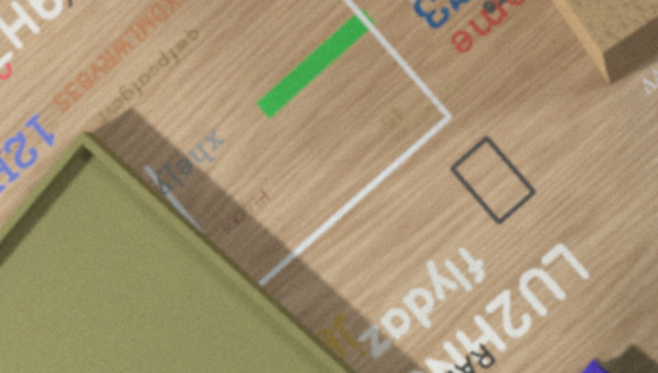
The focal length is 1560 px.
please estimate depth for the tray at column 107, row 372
63.2 cm.
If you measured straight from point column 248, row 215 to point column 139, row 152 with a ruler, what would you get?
5.2 cm.
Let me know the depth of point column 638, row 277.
59.5 cm.
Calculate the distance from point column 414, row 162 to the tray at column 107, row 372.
14.9 cm.
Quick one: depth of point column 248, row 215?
62.4 cm.
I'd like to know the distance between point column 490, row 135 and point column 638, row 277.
7.9 cm.
